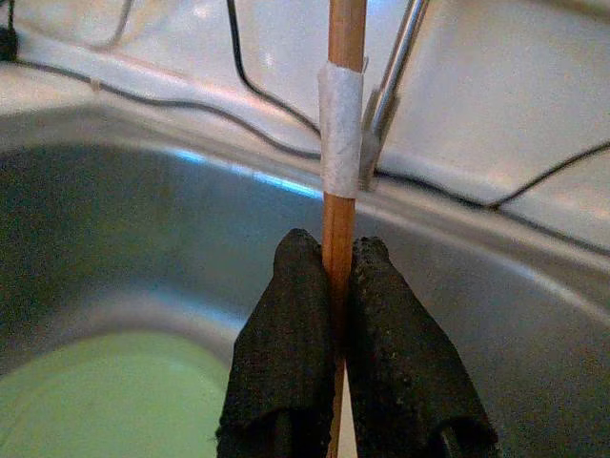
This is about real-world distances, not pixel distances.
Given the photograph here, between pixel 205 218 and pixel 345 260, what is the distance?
0.29 meters

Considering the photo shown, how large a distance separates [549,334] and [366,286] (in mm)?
288

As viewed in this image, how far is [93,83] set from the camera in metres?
0.40

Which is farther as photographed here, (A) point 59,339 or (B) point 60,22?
(B) point 60,22

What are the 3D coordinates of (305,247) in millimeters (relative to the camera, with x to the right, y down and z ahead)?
(0, 5, 87)

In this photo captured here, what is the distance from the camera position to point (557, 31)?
332 millimetres

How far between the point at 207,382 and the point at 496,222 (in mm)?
304

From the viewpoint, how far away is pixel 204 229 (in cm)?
35.3

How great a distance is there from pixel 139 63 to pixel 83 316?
10.49 inches

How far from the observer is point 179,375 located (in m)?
0.32

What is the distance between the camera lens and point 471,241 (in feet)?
1.06

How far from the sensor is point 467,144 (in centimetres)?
38.3

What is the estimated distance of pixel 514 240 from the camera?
0.34 metres

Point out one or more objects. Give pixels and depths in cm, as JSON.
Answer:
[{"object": "wooden stick", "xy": [344, 114], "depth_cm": 7.9}]

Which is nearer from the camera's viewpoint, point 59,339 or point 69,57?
point 59,339

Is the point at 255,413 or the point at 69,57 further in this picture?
the point at 69,57

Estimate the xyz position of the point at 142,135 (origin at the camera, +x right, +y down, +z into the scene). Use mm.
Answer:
(-142, -77, 336)

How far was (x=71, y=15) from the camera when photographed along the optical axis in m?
0.40
